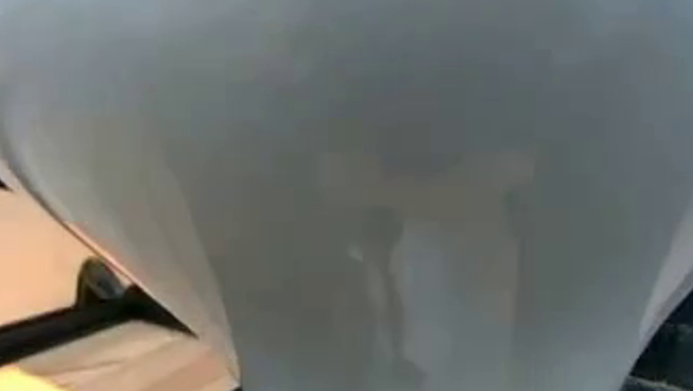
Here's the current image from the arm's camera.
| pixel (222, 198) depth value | 6.0 cm. |
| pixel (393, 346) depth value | 6.6 cm. |
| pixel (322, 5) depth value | 5.2 cm. |
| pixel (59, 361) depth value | 46.1 cm. |
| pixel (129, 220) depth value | 6.5 cm. |
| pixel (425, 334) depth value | 6.5 cm. |
